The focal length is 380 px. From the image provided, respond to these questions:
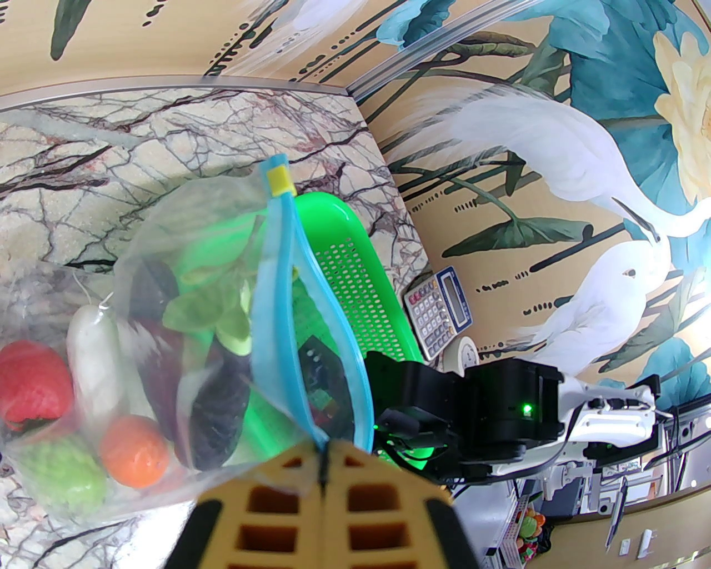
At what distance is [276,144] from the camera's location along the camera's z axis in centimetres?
54.5

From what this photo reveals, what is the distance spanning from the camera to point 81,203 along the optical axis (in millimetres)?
312

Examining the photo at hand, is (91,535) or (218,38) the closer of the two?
(91,535)

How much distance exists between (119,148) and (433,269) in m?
0.71

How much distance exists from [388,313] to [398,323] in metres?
0.02

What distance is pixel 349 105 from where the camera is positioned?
0.74 m

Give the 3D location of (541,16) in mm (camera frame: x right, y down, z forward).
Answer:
(445, -522, 498)

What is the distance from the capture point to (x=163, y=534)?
10.57 inches

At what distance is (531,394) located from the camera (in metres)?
0.24

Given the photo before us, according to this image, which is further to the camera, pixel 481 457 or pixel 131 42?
pixel 131 42

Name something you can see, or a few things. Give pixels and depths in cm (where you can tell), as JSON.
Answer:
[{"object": "bag", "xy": [139, 267]}, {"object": "green cabbage", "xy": [61, 478]}, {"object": "blue zipper", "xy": [278, 312]}, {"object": "orange tomato", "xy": [134, 450]}, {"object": "red tomato", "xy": [30, 384], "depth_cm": 18.9}, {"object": "white cucumber", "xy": [95, 356]}]

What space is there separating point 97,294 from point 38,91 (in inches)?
10.17

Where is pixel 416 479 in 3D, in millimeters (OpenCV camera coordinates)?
(20, 44, 68)

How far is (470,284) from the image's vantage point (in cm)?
80.6

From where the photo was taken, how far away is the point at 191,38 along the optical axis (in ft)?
1.26

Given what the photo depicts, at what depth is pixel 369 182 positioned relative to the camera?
2.292ft

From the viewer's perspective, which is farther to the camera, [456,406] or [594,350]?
[594,350]

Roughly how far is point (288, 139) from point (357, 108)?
0.28 m
